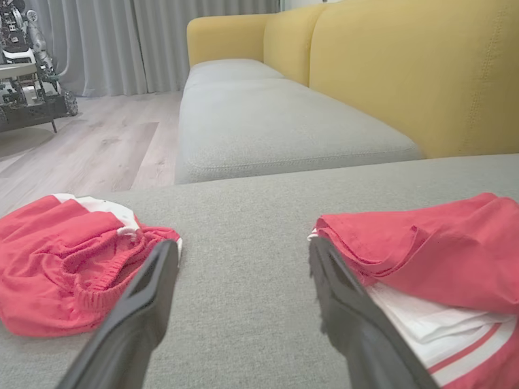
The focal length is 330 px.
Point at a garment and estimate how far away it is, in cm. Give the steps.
Position in the image: (61, 254)
Edges: (0, 318), (119, 205)
Size in pixels = √((119 − 0)² + (318 − 205)²) = 164 px
True size ≈ 15.4 cm
Distance = focal length × true size / size in pixels = 330 × 15.4 / 164 = 31.0 cm
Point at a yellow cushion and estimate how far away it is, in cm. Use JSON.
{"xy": [291, 24], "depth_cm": 183.3}
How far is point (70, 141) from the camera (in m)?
2.110
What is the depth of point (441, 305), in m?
0.249
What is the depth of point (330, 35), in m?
1.318
